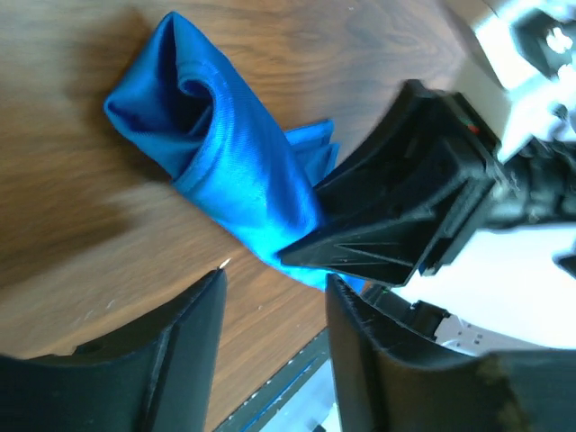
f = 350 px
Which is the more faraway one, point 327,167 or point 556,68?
point 327,167

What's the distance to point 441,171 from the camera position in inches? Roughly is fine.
6

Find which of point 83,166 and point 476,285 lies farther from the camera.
point 476,285

